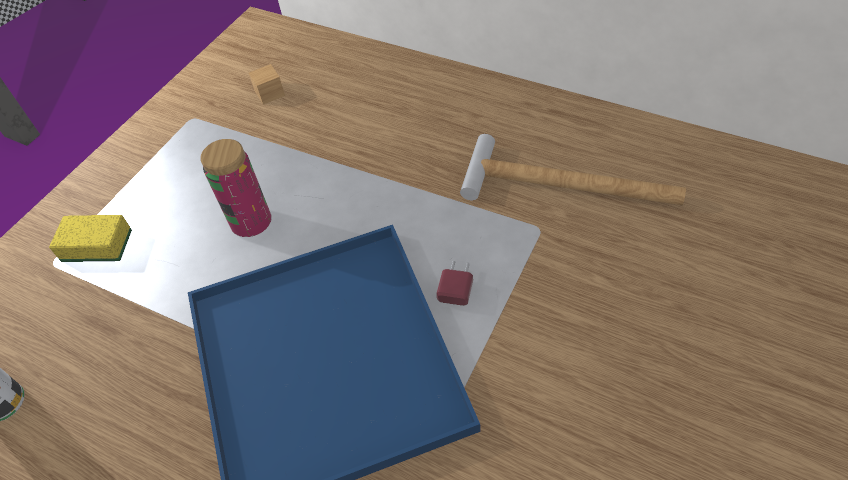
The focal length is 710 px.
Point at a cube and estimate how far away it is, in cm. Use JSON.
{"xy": [267, 84], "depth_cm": 115.7}
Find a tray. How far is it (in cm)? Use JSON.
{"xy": [326, 365], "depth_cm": 86.4}
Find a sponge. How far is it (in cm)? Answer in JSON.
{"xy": [91, 238], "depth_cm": 98.1}
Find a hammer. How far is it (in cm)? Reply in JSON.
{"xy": [559, 178], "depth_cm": 99.5}
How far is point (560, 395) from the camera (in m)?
0.818
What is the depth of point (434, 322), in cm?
86.7
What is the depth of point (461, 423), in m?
0.804
